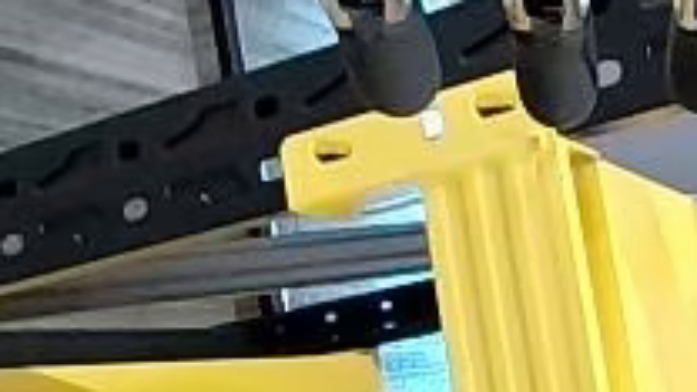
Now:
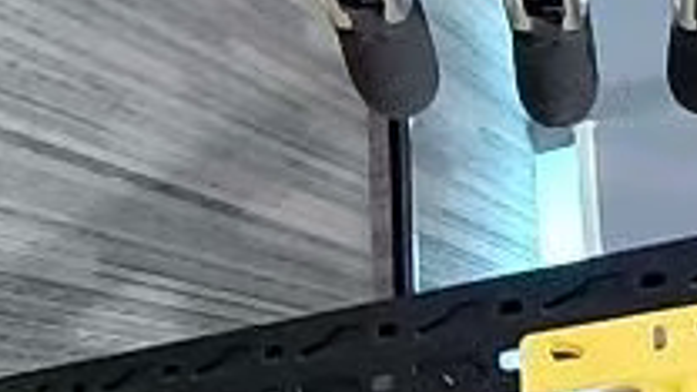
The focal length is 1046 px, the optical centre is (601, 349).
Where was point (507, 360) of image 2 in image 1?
[268, 169]
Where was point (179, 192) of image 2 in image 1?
out of view
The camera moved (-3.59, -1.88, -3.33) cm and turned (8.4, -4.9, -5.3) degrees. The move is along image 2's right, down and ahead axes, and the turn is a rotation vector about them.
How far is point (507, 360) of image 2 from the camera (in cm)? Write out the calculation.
Match in image 1: (268, 169)
Lens distortion: small
With the camera's turn undone = (268, 169) rotated by (-8.4, 4.9, 5.3) degrees = (379, 302)
Disparity in x = 379 − 507 = -128 px
Pixels from centre = 379 − 601 = -222 px
Depth = (focal length × move right − pixels from centre × move ahead) / disparity = (1046 × (-3.59) − (-222) × (-3.33)) / (-128) = (-3755.14 − 739.26) / (-128) = -4494.4 / (-128) = 35.1 cm
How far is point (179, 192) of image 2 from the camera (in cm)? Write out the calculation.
Match in image 1: out of view, so can't triangulate
Depth ≈ 84.7 cm
